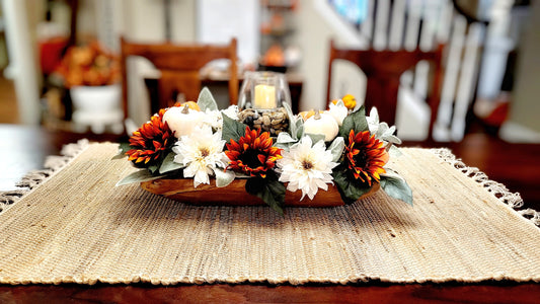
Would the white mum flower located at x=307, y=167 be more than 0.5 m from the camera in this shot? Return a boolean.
True
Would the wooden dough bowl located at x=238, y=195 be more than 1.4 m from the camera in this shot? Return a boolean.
False
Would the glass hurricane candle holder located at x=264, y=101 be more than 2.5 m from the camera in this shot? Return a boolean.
False
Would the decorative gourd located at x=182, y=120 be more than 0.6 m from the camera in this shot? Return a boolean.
True
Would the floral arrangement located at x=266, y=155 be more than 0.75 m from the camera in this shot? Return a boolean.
True
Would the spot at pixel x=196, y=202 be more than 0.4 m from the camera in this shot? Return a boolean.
True
